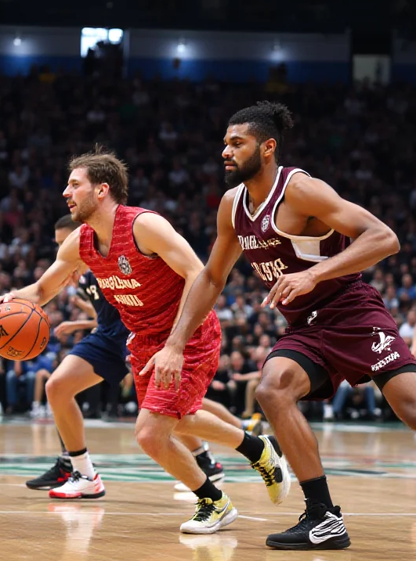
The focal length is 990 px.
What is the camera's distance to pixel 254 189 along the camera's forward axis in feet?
15.4

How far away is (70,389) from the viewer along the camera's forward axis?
644 cm

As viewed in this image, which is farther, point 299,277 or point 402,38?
point 402,38

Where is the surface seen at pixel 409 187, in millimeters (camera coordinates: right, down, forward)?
(4486, -2077, 22001)

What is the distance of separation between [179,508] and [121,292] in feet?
4.73

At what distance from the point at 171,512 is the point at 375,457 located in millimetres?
4338

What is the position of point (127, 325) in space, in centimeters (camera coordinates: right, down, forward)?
(-45, 25, 546)

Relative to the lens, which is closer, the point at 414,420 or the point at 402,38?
the point at 414,420

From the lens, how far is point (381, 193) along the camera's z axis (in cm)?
2155

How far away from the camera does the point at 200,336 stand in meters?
5.22

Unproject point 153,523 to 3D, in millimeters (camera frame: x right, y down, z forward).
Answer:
(-285, 1279, 5214)

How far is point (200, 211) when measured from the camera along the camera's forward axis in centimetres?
1982

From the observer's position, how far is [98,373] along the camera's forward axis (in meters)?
6.62

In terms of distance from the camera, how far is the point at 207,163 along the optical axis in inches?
854

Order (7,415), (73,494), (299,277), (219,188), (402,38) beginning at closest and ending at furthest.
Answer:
(299,277) < (73,494) < (7,415) < (219,188) < (402,38)

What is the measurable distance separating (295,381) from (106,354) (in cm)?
254

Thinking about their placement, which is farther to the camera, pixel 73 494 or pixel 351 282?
pixel 73 494

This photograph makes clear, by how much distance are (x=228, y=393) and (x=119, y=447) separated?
4.85 m

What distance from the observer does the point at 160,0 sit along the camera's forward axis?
24.3 metres

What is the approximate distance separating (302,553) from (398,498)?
2.34 meters

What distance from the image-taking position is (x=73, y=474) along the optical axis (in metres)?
6.39

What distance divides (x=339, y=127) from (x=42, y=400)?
1141 centimetres

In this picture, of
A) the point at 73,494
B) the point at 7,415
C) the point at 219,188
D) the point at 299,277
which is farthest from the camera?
the point at 219,188
